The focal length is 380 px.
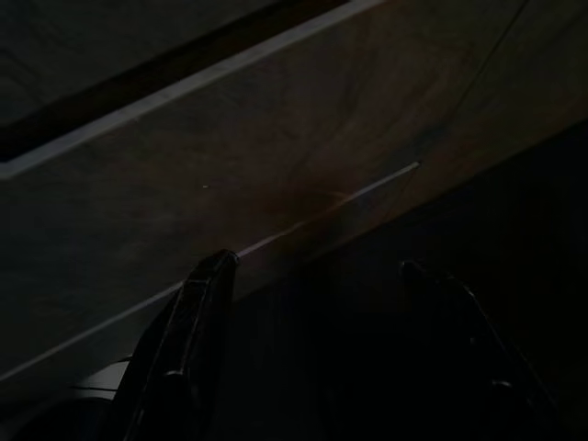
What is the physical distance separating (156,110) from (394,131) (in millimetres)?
201

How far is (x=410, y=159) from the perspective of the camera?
389mm

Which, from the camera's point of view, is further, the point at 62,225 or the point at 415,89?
the point at 415,89

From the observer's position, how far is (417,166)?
0.429m

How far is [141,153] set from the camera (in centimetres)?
17.5

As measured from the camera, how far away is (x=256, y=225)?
33.8cm

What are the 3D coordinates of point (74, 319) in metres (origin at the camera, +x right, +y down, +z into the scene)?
(-0.191, 0.088, 0.320)

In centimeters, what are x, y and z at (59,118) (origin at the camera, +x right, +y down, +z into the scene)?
(-8.8, -3.7, 13.8)

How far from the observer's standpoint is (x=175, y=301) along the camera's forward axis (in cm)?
8.4

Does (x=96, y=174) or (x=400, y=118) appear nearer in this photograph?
(x=96, y=174)

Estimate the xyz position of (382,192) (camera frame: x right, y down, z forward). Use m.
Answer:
(0.107, -0.031, 0.461)

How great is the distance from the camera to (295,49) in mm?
165

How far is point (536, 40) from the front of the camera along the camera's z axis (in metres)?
0.278

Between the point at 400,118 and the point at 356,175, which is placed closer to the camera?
the point at 400,118

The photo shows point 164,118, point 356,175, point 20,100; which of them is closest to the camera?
point 20,100

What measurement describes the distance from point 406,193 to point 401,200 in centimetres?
3.3

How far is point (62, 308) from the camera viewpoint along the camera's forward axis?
28.7 centimetres

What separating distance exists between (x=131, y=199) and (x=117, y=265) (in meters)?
0.085

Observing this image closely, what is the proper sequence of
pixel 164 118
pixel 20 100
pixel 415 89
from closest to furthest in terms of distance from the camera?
1. pixel 20 100
2. pixel 164 118
3. pixel 415 89

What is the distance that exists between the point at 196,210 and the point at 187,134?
8.3 cm

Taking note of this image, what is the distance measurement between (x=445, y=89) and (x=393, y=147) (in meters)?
0.069

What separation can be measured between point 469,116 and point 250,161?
243 mm

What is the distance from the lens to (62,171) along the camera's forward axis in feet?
0.525
